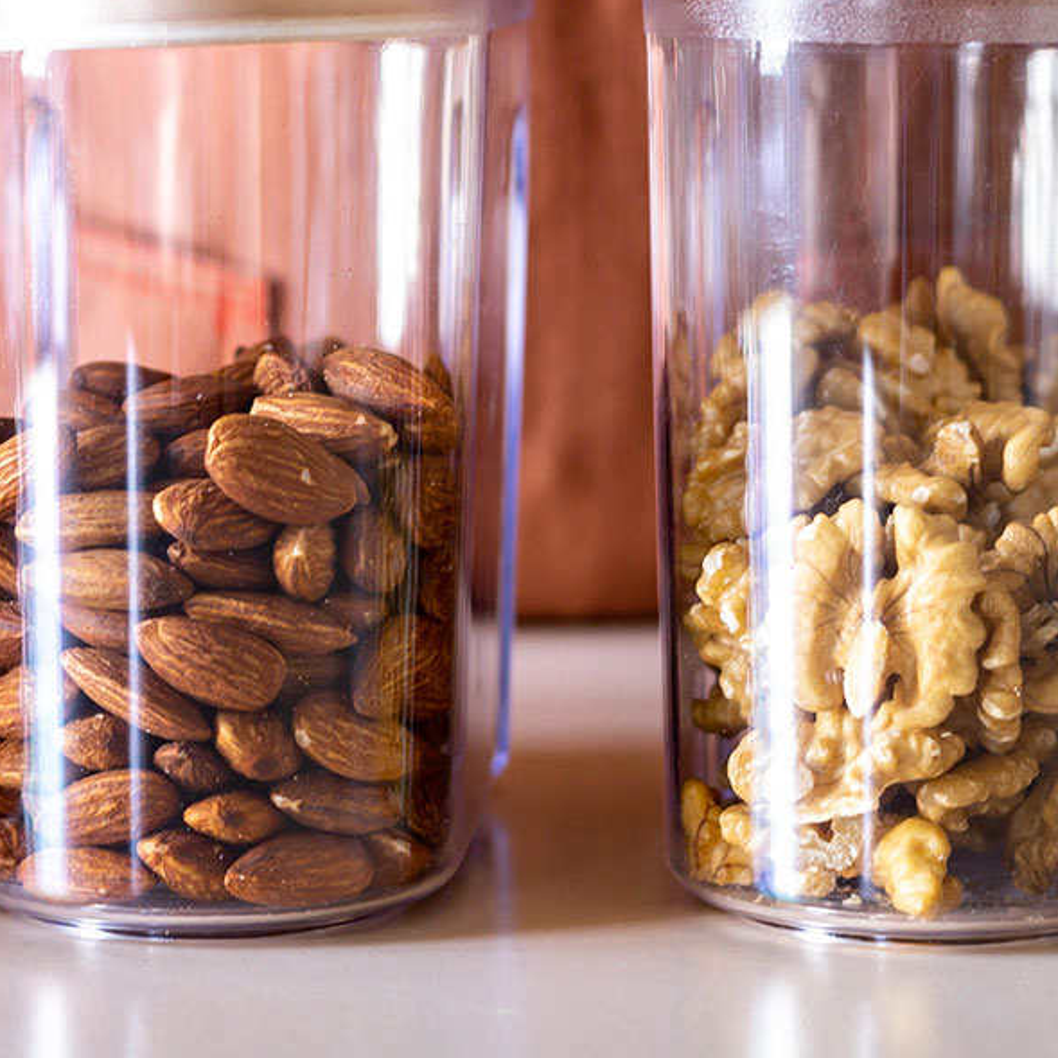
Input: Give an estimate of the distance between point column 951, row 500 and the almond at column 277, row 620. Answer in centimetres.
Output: Approx. 9.6 centimetres.
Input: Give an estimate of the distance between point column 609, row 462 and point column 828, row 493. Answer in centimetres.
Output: Approx. 20.8 centimetres.
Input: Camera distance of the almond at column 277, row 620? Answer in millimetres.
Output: Approx. 499 millimetres.
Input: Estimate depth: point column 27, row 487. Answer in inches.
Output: Approx. 20.0 inches.
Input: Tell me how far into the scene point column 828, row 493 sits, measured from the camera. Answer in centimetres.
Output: Approx. 50.7 centimetres.
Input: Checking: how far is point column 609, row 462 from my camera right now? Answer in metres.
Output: Approx. 0.713 metres.
